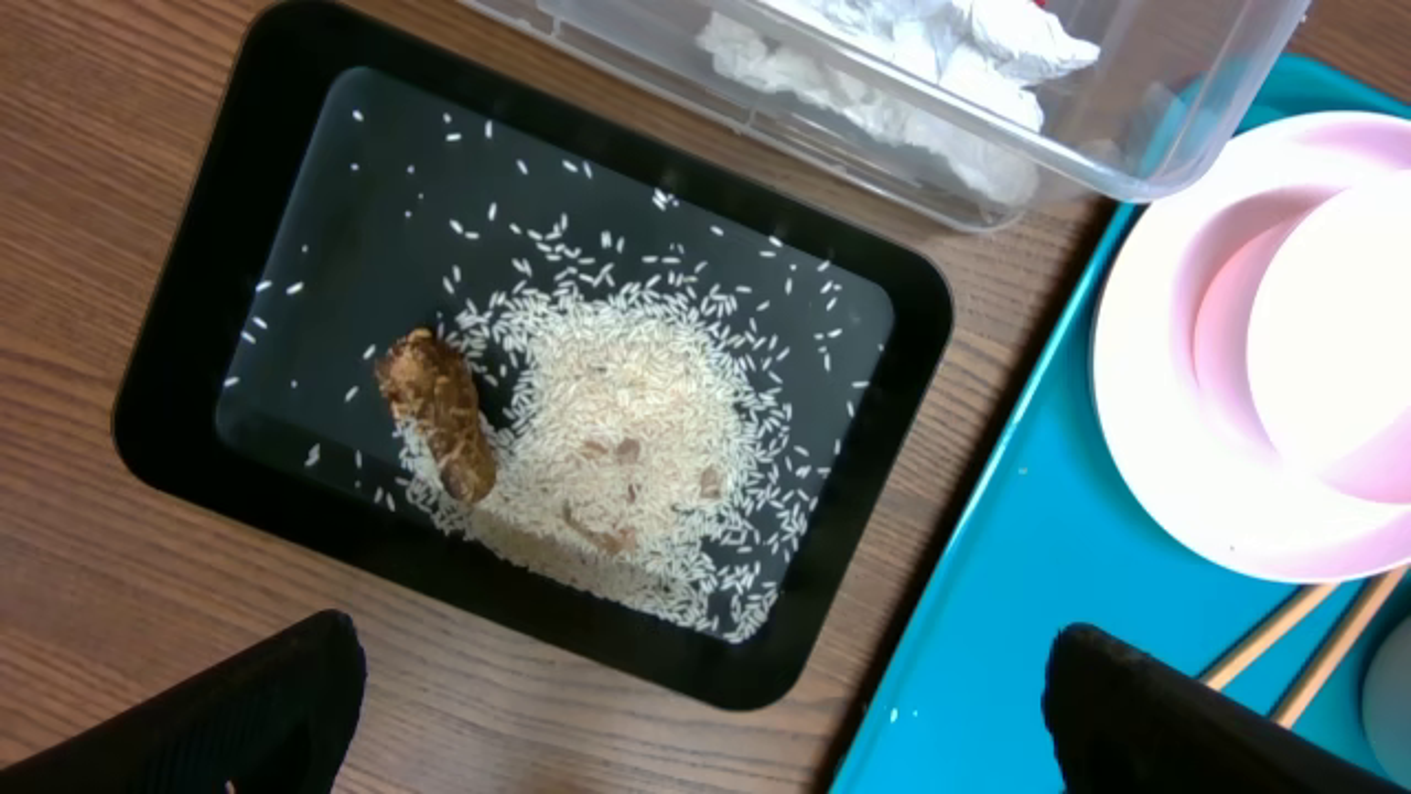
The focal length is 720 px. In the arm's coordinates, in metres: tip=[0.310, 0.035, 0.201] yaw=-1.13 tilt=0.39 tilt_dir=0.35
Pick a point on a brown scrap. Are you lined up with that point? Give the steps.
Brown scrap: at (424, 376)
Going straight down, the gripper lands at: (688, 447)
Offset right in the picture ≈ -0.100 m
Offset up in the picture ≈ 0.029 m
Picture right, in the arm's axes = (cos(yaw), sin(yaw)) = (cos(-1.13), sin(-1.13)) = (0.427, -0.904)
Picture up, in the arm's axes = (-sin(yaw), cos(yaw)) = (0.904, 0.427)
Move = offset right × picture right + offset up × picture up = -0.100 × (0.427, -0.904) + 0.029 × (0.904, 0.427) = (-0.016, 0.103) m
Target = tip + move = (0.310, 0.035) + (-0.016, 0.103) = (0.294, 0.138) m
Distance to move = √((-0.016)² + 0.103²) = 0.104 m
Lined up (within 0.02 m)? 0.104 ≥ 0.02, so no
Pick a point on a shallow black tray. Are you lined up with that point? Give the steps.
Shallow black tray: at (325, 58)
Going straight down, the gripper lands at: (688, 447)
Offset right in the picture ≈ -0.139 m
Offset up in the picture ≈ 0.150 m
Picture right, in the arm's axes = (cos(yaw), sin(yaw)) = (cos(-1.13), sin(-1.13)) = (0.427, -0.904)
Picture up, in the arm's axes = (-sin(yaw), cos(yaw)) = (0.904, 0.427)
Move = offset right × picture right + offset up × picture up = -0.139 × (0.427, -0.904) + 0.150 × (0.904, 0.427) = (0.076, 0.190) m
Target = tip + move = (0.310, 0.035) + (0.076, 0.190) = (0.386, 0.225) m
Distance to move = √(0.076² + 0.190²) = 0.205 m
Lined up (within 0.02 m)? 0.205 ≥ 0.02, so no
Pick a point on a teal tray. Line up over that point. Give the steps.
Teal tray: at (1061, 559)
Going straight down, the gripper lands at: (688, 447)
Offset right in the picture ≈ 0.162 m
Offset up in the picture ≈ -0.050 m
Picture right, in the arm's axes = (cos(yaw), sin(yaw)) = (cos(-1.13), sin(-1.13)) = (0.427, -0.904)
Picture up, in the arm's axes = (-sin(yaw), cos(yaw)) = (0.904, 0.427)
Move = offset right × picture right + offset up × picture up = 0.162 × (0.427, -0.904) + (-0.050) × (0.904, 0.427) = (0.024, -0.168) m
Target = tip + move = (0.310, 0.035) + (0.024, -0.168) = (0.334, -0.133) m
Distance to move = √(0.024² + (-0.168)²) = 0.170 m
Lined up to begin with (within 0.02 m)? 0.170 ≥ 0.02, so no
